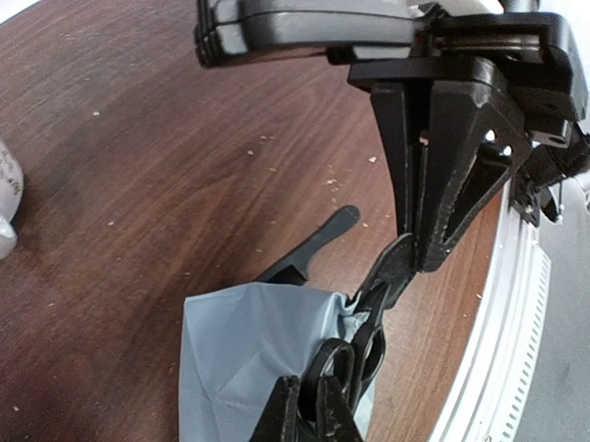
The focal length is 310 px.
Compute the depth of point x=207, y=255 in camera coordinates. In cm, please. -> 21.8 centimetres, roughly.
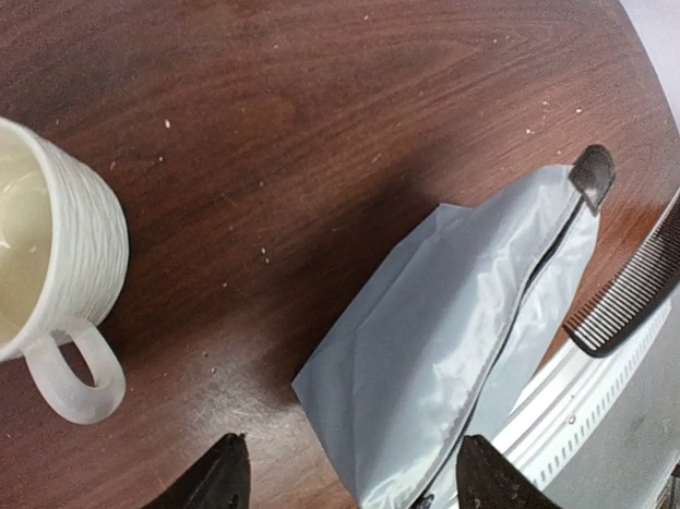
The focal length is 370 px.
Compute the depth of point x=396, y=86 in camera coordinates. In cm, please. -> 23.8 centimetres, roughly.
